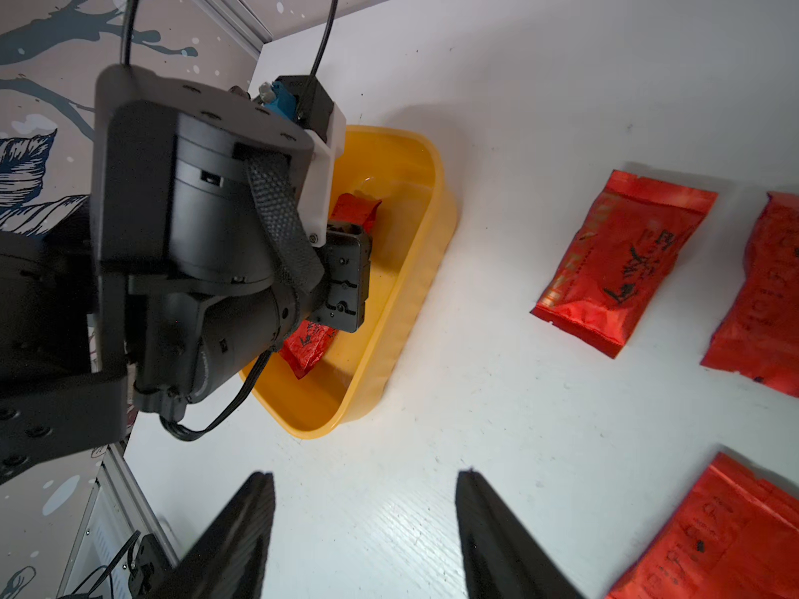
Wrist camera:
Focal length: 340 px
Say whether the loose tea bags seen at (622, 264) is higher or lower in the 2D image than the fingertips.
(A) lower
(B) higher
B
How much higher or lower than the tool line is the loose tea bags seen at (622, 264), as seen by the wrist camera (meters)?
Up 0.012 m
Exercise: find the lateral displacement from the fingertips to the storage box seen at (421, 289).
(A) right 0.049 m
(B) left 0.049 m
A
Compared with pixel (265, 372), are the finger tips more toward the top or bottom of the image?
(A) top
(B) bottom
B
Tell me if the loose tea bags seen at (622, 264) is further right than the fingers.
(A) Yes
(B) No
A
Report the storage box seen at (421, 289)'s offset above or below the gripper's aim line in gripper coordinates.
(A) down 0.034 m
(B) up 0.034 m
A
